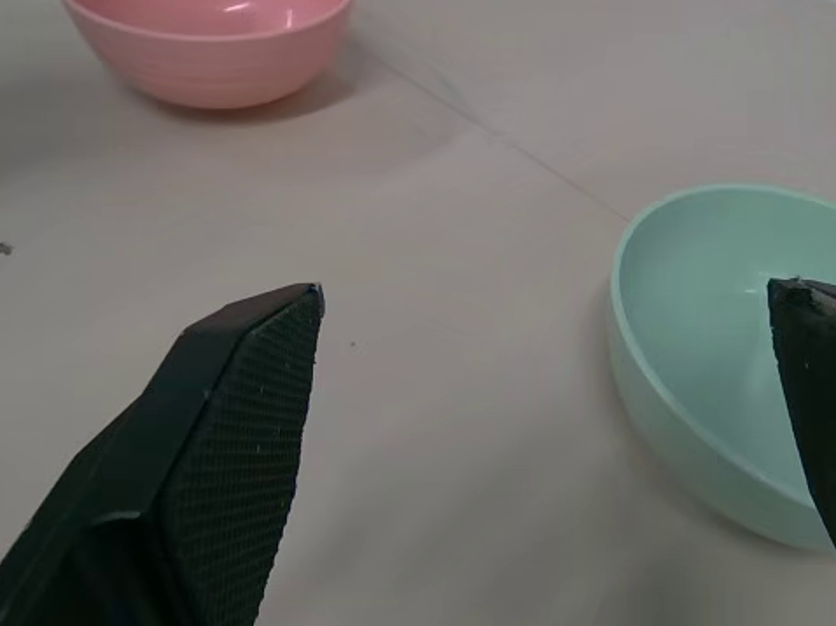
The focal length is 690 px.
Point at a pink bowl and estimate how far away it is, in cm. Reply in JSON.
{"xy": [210, 14], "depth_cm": 36.0}
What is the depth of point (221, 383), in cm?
6.7
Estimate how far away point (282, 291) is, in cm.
9.8
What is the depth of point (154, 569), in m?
0.06
